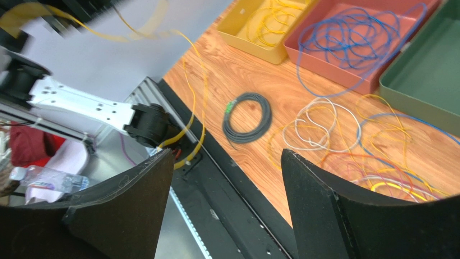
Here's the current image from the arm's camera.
Where's the black coil @ (266,116) relative to the claw, left or right?
A. left
B. right
B.
would 400 millimetres of forward travel leave the gripper short of the red tray @ (334,71)
A. No
B. Yes
A.
On which side, left or right, of the fingers is the yellow tray @ (253,45)?
A. left
B. right
B.
From fingertips to the green tray @ (426,70), what's the distance?
A. 937 millimetres
B. 203 millimetres
C. 94 millimetres
D. 436 millimetres
D.
Left or right of the claw is the red tray @ (334,71)?
A. left
B. right
B.
In the direction the gripper is pointing, how far off is the yellow tray @ (253,45)?
A. 246 millimetres
B. 410 millimetres
B.
